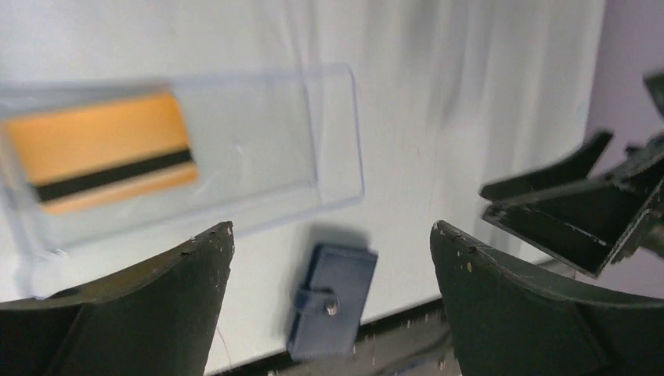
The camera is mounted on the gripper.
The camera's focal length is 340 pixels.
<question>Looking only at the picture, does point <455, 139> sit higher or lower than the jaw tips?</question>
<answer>Higher.</answer>
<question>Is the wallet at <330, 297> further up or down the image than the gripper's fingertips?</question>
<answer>Down.</answer>
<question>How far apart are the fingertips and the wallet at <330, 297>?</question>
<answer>Approximately 175 millimetres.</answer>
